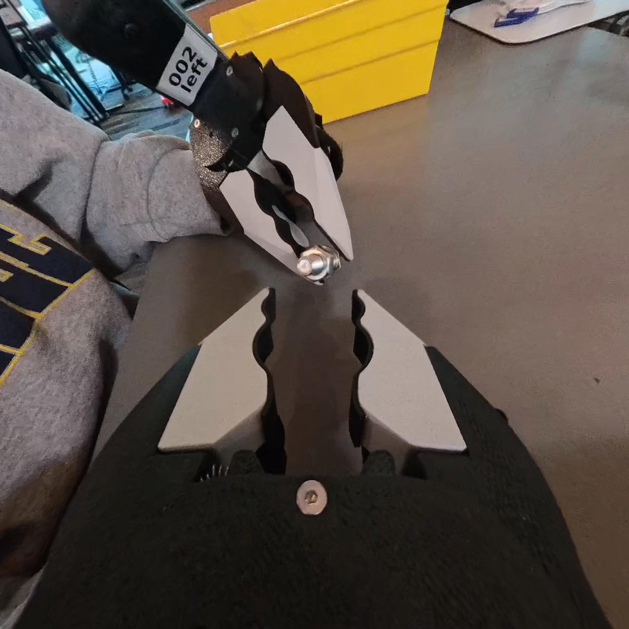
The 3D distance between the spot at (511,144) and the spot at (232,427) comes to 34 centimetres.
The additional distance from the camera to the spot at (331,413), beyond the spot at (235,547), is 11 centimetres.
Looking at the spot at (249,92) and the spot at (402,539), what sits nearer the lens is the spot at (402,539).
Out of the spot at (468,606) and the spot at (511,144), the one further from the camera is the spot at (511,144).
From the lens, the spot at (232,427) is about 7 centimetres away.
